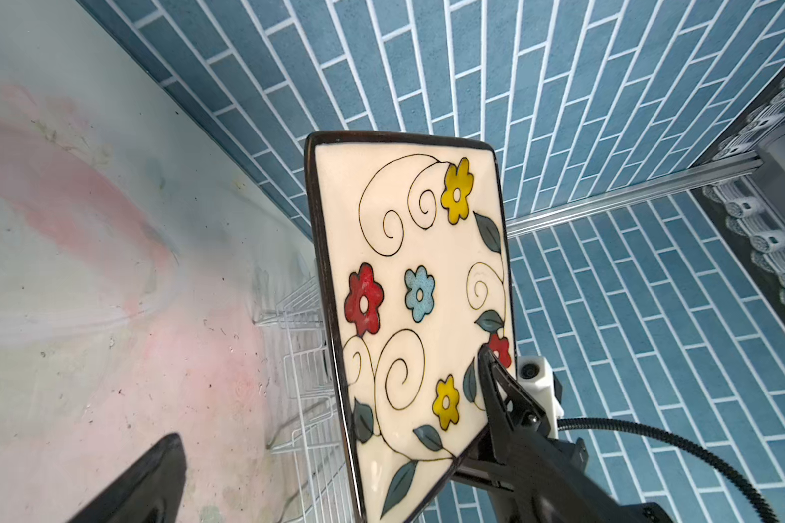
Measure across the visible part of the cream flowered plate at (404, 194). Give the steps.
Real size ≈ 21.7 cm
Opposite edges: (396, 133), (442, 483)
Apparent size = √((442 − 396)² + (483 − 133)²) = 353 px
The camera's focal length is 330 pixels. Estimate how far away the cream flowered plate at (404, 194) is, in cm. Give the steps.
Depth = focal length × real size ÷ apparent size = 330 × 21.7 ÷ 353 = 20.3 cm
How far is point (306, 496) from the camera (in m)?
0.473
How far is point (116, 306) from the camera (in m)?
0.279
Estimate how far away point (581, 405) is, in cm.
68.4
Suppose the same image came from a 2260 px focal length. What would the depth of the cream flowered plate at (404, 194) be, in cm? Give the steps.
Depth = focal length × real size ÷ apparent size = 2260 × 21.7 ÷ 353 = 138.9 cm
